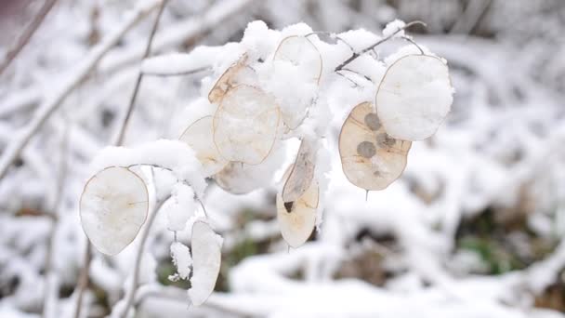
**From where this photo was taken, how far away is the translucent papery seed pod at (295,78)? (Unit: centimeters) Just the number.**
35.7

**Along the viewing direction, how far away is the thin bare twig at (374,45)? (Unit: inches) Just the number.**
14.9

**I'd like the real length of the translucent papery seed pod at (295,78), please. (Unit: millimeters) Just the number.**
40

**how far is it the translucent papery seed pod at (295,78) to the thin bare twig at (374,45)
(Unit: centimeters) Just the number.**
4.5

